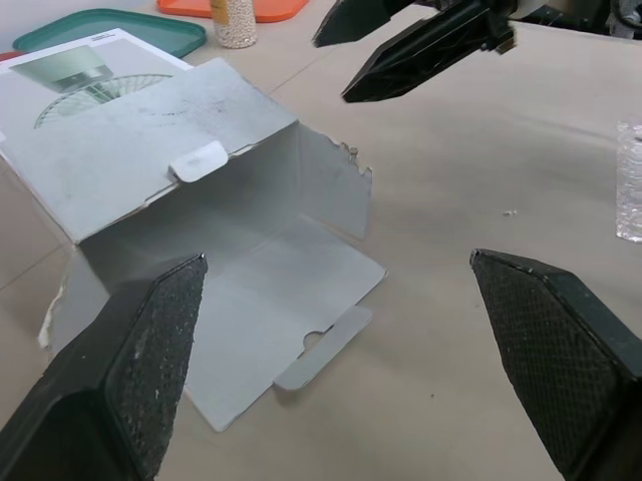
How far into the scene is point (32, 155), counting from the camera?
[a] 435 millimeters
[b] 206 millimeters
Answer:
b
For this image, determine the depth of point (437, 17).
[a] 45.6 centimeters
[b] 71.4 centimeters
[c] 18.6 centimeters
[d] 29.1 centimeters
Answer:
c
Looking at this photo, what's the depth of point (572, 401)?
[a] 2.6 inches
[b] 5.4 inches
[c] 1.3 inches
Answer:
a
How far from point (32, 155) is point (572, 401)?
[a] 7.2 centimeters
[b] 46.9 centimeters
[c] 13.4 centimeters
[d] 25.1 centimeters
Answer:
d
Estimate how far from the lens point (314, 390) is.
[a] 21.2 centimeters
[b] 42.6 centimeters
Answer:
a
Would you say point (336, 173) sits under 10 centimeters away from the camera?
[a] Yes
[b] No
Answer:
b
